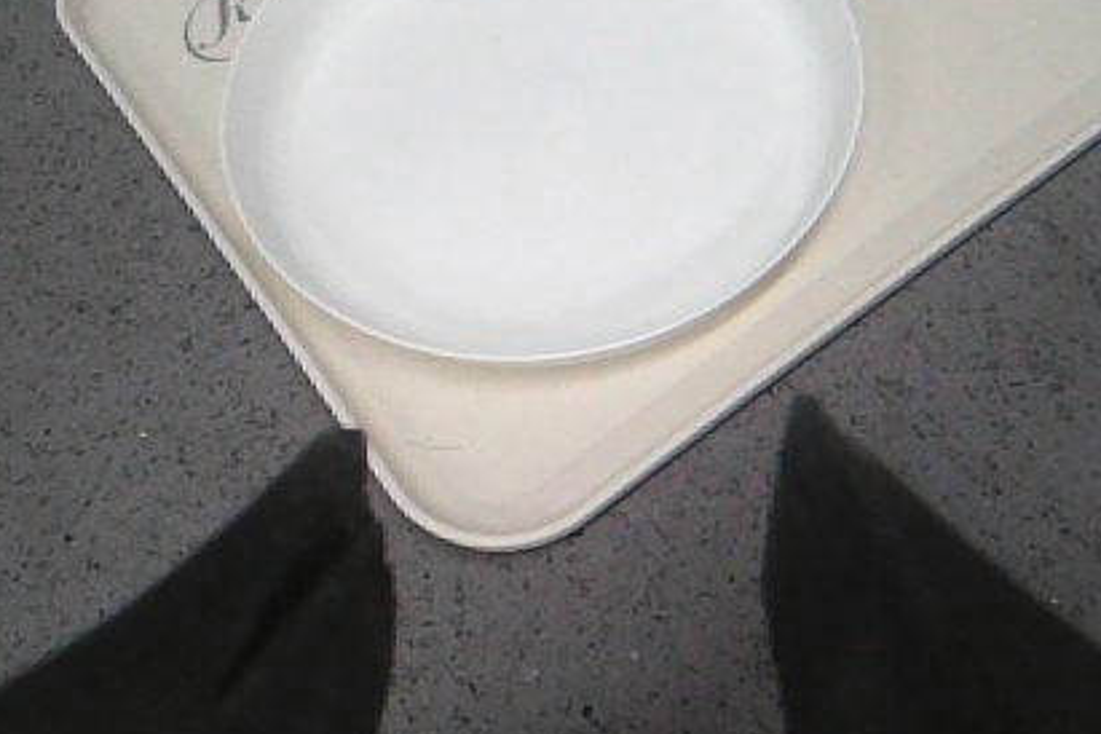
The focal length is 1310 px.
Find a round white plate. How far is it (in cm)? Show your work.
Location: (542, 108)
Edges: (229, 108), (858, 108)
Span in pixels = 858 - 229 = 629 px
Physical span ≈ 18.1 cm
Distance = focal length × physical span / span in pixels = 1310 × 18.1 / 629 = 37.7 cm
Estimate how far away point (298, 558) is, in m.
0.093
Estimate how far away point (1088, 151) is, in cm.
36.6
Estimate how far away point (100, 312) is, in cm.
37.0
